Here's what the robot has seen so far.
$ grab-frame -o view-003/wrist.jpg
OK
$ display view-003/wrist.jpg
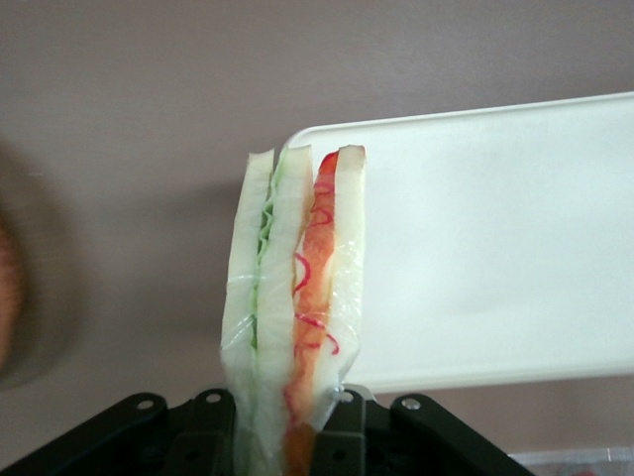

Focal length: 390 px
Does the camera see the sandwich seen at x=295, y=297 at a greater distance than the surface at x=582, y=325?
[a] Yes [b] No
b

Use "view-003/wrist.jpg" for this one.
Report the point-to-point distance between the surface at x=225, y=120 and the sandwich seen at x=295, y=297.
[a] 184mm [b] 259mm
b

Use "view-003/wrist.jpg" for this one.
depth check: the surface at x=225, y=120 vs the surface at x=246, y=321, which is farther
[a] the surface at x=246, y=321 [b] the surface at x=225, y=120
b

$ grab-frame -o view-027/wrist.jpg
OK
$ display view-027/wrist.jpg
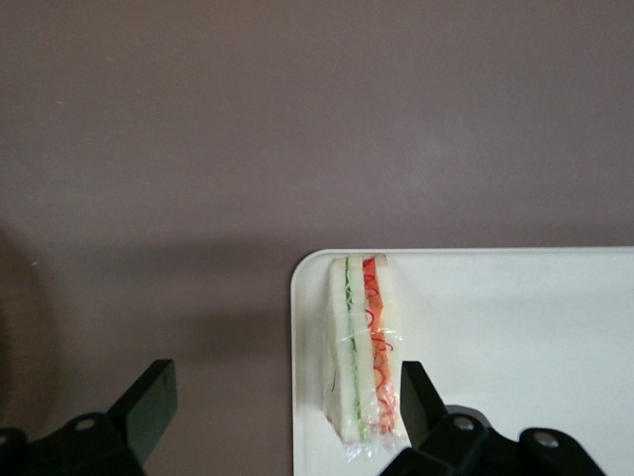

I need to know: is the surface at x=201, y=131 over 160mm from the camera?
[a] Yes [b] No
a

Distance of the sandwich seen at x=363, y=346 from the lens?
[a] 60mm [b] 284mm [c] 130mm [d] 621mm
b

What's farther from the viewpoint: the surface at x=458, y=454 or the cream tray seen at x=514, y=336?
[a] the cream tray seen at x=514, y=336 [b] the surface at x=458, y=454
a

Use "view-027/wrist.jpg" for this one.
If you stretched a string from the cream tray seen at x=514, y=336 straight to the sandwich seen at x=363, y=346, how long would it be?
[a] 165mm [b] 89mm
a

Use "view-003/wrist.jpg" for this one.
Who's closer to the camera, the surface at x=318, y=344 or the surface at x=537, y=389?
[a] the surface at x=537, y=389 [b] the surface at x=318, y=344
b

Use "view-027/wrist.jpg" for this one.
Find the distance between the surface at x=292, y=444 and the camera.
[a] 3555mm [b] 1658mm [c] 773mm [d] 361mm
d

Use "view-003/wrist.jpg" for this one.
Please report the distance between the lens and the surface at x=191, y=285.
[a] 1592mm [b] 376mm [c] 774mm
b

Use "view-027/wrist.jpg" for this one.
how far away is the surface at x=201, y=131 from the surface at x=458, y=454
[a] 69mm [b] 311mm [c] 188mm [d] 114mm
b

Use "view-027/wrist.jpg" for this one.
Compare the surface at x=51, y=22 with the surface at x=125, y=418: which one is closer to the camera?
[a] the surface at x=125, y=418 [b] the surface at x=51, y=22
a

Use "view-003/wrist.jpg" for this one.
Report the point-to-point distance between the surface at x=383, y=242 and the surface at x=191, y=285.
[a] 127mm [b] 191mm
b

